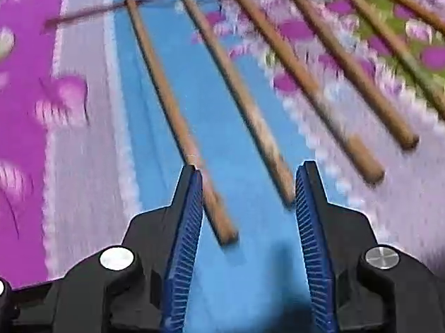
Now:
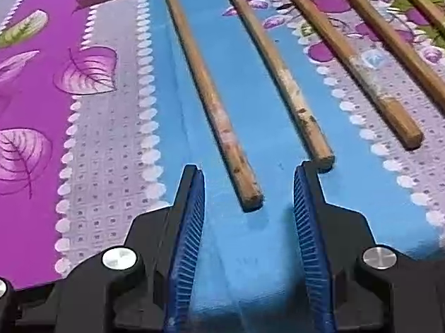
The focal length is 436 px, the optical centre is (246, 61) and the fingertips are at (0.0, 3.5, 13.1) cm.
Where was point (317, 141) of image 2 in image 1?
[286, 179]
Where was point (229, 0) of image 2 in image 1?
[195, 24]
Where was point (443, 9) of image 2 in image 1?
[403, 37]
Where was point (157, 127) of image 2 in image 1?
[132, 162]
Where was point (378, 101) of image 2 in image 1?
[342, 137]
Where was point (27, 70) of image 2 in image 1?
out of view
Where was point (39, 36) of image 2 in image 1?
[8, 59]
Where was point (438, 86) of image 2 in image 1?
[398, 121]
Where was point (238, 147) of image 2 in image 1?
[212, 185]
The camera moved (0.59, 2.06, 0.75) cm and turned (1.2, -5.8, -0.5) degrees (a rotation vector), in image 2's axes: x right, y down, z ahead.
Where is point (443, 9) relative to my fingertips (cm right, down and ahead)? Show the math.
Match in image 1: (403, 37)
Lens distortion: too large to triangulate
Depth by eye: about 22.0 cm
Right of the camera: about 10.8 cm
Down from the camera: about -2.9 cm
From the fingertips = (right, down, depth) - fingertips = (10.8, -2.9, 22.0) - (0.0, 3.5, 13.1) = (10.8, -6.4, 8.9) cm
Is that point where the fingertips would close? no
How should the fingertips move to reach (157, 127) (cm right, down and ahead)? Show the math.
Match in image 1: (132, 162)
Lens distortion: too large to triangulate
Depth by eye: about 17.6 cm
Right of the camera = (x - centre x) * depth / focal length = (157 - 246) * 17.6 / 436 = -3.6 cm
Down from the camera = (y - centre y) * depth / focal length = (127 - 61) * 17.6 / 436 = 2.7 cm
From the fingertips = (right, down, depth) - fingertips = (-3.6, 2.7, 17.6) - (0.0, 3.5, 13.1) = (-3.6, -0.8, 4.5) cm
Is that point where the fingertips would close? no
